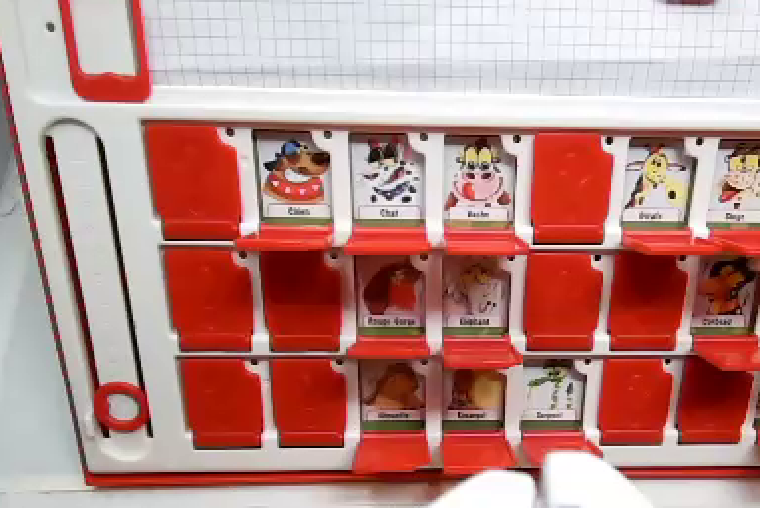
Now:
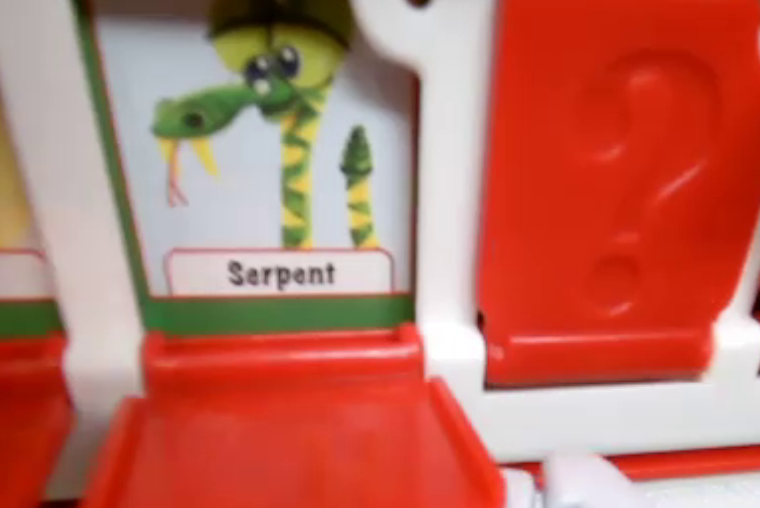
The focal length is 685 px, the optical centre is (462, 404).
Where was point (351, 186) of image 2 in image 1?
[567, 395]
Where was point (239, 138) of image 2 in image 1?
[545, 386]
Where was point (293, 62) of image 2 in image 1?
[559, 371]
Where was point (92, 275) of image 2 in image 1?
[512, 415]
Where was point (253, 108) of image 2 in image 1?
[549, 380]
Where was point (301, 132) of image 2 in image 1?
[558, 384]
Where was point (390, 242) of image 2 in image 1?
[576, 408]
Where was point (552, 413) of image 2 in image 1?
[617, 452]
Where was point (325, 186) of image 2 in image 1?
[561, 395]
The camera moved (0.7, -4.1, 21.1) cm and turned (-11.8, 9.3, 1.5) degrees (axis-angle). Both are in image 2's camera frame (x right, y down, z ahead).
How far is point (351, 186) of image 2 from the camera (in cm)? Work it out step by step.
Match in image 1: (567, 395)
Lens distortion: small
Corrected for the turn = (567, 395) rotated by (11.8, -9.3, -1.5) degrees = (454, 251)
Disparity in x = 454 - 351 = 103 px
Pixels from centre = 454 - 462 = -8 px
Depth = (focal length * move right - pixels from centre * move ahead) / disparity = (685 * 0.7 - (-8) * 21.1) / 103 = (479.5 - (-168.8)) / 103 = 648.3 / 103 = 6.3 cm
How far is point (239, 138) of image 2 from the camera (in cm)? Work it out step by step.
Match in image 1: (545, 386)
Lens distortion: small
Corrected for the turn = (545, 386) rotated by (11.8, -9.3, -1.5) degrees = (431, 242)
Disparity in x = 431 - 239 = 192 px
Pixels from centre = 431 - 462 = -31 px
Depth = (focal length * move right - pixels from centre * move ahead) / disparity = (685 * 0.7 - (-31) * 21.1) / 192 = (479.5 - (-654.1)) / 192 = 1133.6 / 192 = 5.9 cm
